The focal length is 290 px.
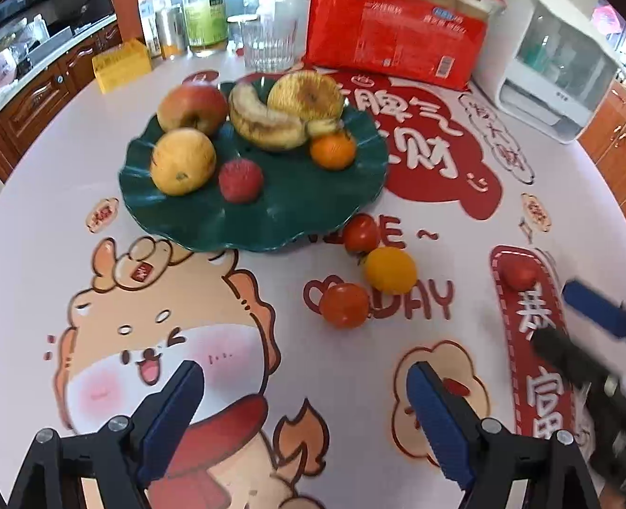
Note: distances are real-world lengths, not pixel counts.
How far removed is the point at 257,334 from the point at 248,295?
2.8 centimetres

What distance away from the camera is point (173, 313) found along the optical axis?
17.8 centimetres

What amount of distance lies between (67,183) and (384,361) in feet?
1.21

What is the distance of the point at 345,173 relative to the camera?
0.801 feet

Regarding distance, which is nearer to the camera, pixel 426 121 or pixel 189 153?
pixel 189 153

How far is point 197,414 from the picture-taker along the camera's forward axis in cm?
14.6

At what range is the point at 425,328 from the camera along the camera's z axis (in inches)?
7.41

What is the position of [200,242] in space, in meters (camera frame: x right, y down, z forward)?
(-0.074, -0.009, 0.181)

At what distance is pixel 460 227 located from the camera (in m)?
0.24

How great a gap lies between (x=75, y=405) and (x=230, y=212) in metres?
0.19

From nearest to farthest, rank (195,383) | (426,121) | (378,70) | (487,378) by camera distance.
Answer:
(195,383), (487,378), (426,121), (378,70)

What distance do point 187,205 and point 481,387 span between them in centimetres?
26.2

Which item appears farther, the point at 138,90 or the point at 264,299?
the point at 138,90

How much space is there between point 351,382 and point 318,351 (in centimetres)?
2.9

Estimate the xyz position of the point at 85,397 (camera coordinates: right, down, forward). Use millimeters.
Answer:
(-161, 95, 137)

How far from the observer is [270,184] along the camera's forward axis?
23.3 cm

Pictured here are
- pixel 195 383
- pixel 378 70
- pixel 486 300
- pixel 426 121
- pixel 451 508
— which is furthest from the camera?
pixel 378 70

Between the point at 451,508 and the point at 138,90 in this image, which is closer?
the point at 451,508

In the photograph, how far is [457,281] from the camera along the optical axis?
0.692ft

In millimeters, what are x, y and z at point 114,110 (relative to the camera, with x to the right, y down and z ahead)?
(-285, -224, 314)

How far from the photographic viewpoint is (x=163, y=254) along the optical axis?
0.20m

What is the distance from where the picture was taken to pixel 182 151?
0.620 feet

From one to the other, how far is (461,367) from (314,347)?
0.11m
